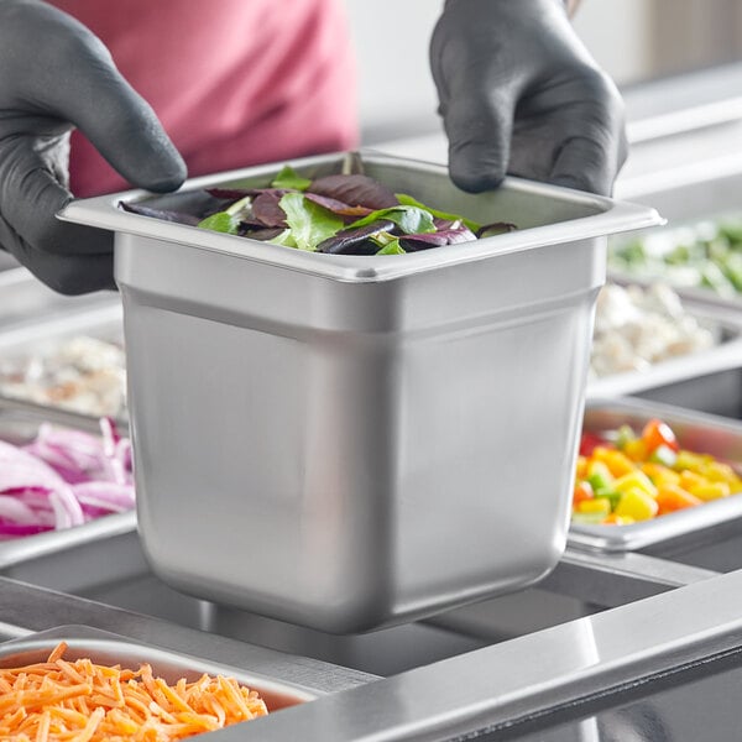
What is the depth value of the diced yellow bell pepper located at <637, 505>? The estimated depth of the diced yellow bell pepper located at <637, 505> from the camera is 134 centimetres.
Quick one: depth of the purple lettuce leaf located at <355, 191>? The camera is separated from the purple lettuce leaf located at <355, 191> by 110 centimetres.
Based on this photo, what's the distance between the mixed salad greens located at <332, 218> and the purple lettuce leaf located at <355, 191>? The direct distance between the mixed salad greens located at <332, 218> and the purple lettuce leaf located at <355, 191> works out to 3 centimetres.
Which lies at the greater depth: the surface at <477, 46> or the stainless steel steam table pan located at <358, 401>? Of the pair the surface at <477, 46> and the stainless steel steam table pan located at <358, 401>, the one farther out is the surface at <477, 46>.
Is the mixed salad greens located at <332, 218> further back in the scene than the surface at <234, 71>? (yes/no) No
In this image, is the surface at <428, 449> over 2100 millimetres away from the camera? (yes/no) No
